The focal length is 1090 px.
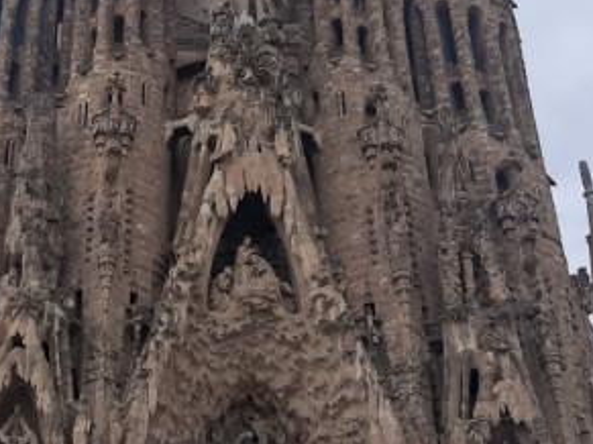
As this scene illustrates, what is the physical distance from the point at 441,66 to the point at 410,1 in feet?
8.81

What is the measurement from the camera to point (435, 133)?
26.8 metres

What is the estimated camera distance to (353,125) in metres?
25.6

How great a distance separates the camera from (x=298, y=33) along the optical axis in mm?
28211

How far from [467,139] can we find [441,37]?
139 inches

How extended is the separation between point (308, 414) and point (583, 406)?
19.0ft

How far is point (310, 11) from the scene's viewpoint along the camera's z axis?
2871 centimetres

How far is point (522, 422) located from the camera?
2101 centimetres

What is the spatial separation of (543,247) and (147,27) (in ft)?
35.2

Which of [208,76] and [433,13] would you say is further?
[433,13]

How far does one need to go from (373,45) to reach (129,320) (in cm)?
992

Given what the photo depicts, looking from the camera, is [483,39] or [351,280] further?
[483,39]

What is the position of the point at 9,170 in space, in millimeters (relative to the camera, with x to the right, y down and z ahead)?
(-6539, -1190, 24229)

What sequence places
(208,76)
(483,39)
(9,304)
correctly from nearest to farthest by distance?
(9,304) → (208,76) → (483,39)

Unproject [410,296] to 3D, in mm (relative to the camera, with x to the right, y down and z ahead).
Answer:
(2283, 1510, 22663)

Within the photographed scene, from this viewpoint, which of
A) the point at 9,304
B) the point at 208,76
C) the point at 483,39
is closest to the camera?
the point at 9,304

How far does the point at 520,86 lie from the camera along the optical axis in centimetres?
2892

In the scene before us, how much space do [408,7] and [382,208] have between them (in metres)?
7.94

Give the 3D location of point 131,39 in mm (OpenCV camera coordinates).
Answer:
(-3990, -4438, 26103)

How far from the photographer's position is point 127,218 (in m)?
23.0

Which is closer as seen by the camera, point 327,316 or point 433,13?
point 327,316

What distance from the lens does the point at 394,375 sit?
2178 centimetres

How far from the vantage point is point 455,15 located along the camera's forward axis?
95.2 feet
